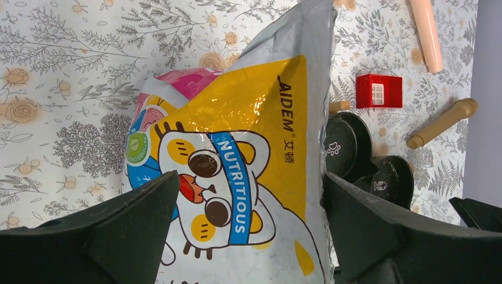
The red box at (379, 88) lies at roughly 53.9cm from the camera.
The estimated width of the red box at (379, 88) is 6.9cm.
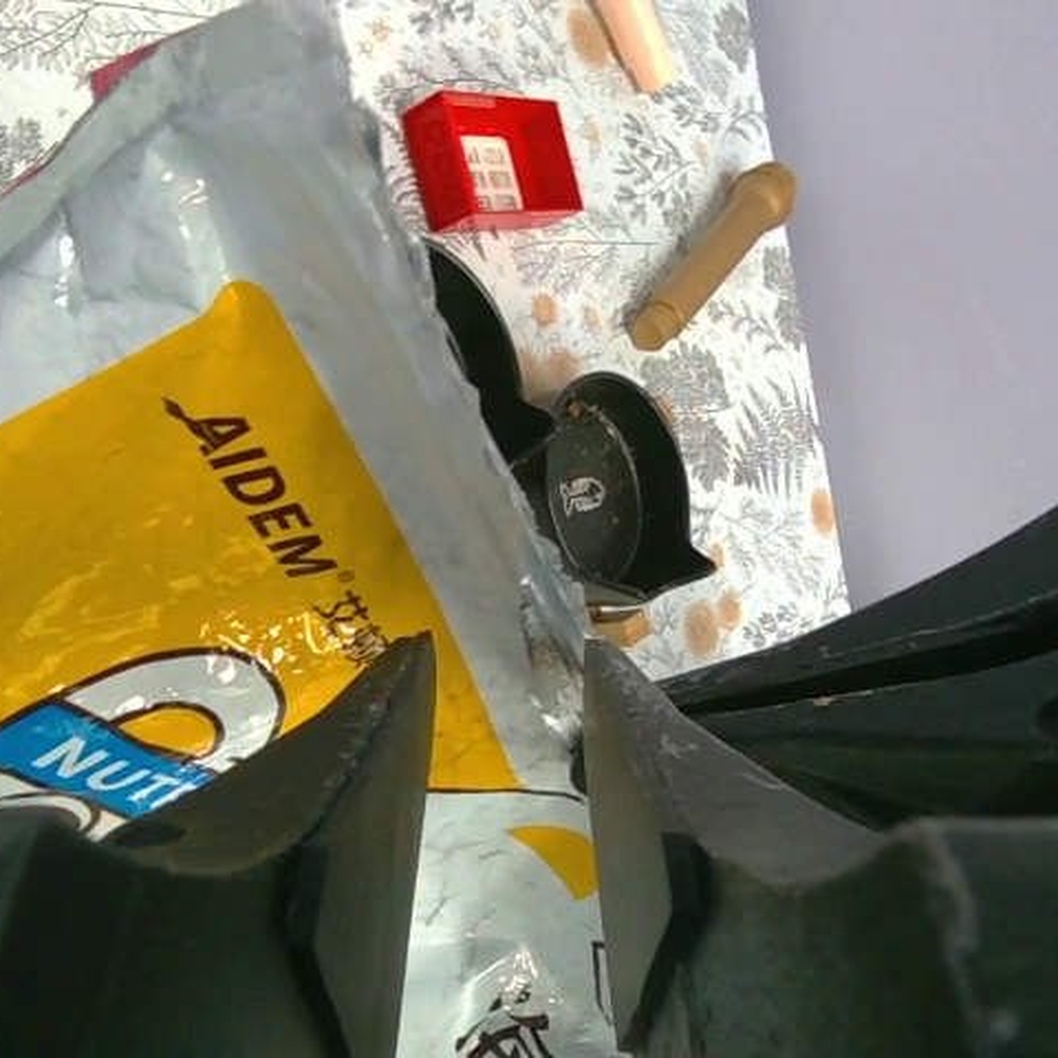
The red box at (497, 122) lies at roughly 53.8cm from the camera.
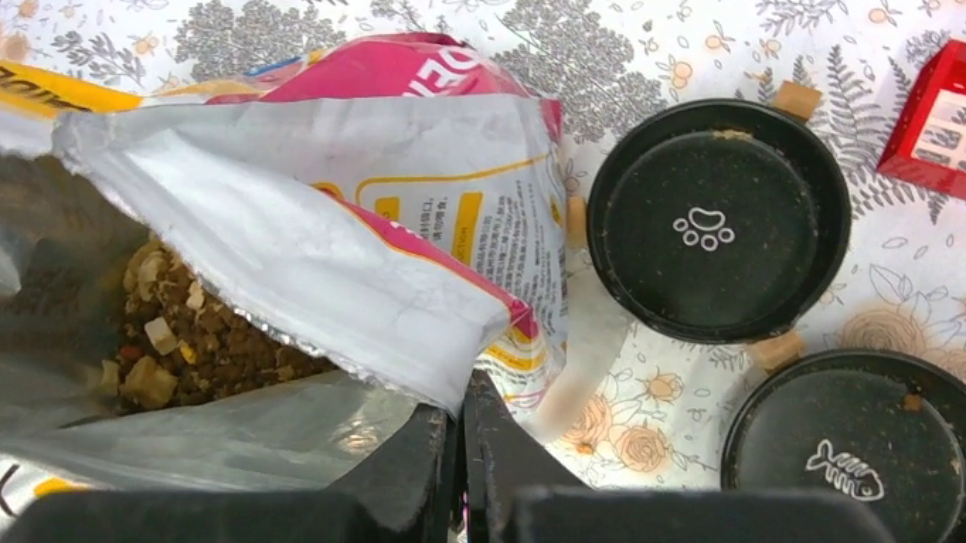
The small round black bowl at (718, 206) lies at roughly 34.0cm from the camera.
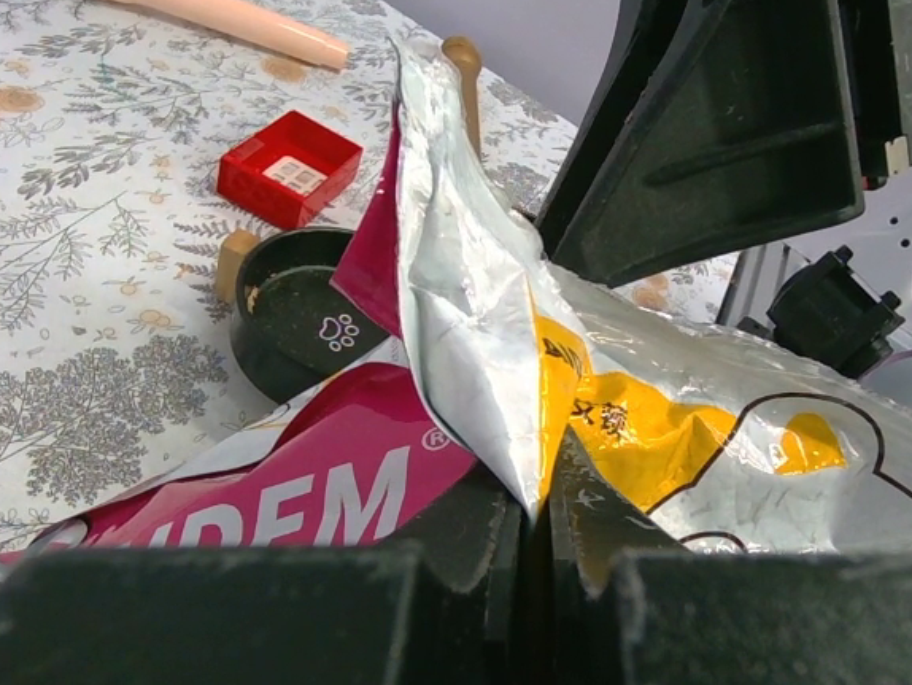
The dark bowl at (304, 332) lies at roughly 41.4cm from the camera.
